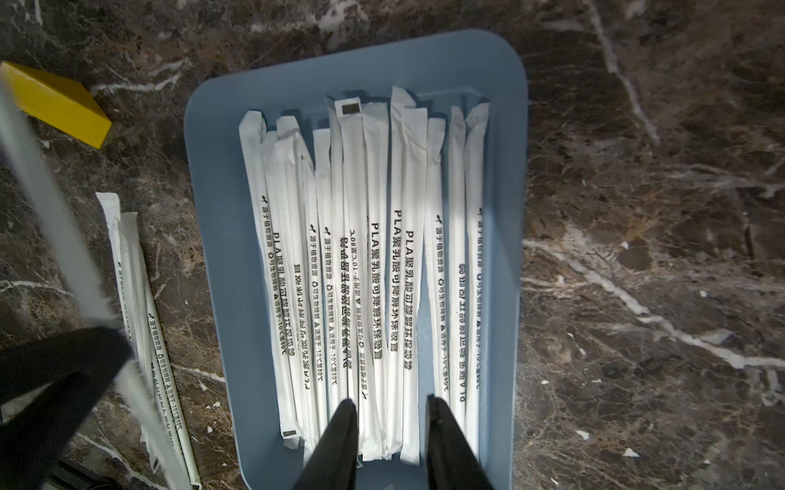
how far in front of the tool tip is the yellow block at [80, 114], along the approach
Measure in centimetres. 17 centimetres more.
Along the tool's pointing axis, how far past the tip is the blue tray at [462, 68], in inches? 4 inches in the pointing direction.
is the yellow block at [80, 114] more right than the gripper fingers no
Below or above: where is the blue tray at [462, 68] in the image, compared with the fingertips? In the image, the blue tray at [462, 68] is above the fingertips.
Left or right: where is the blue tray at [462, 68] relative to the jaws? Right, judging by the image.
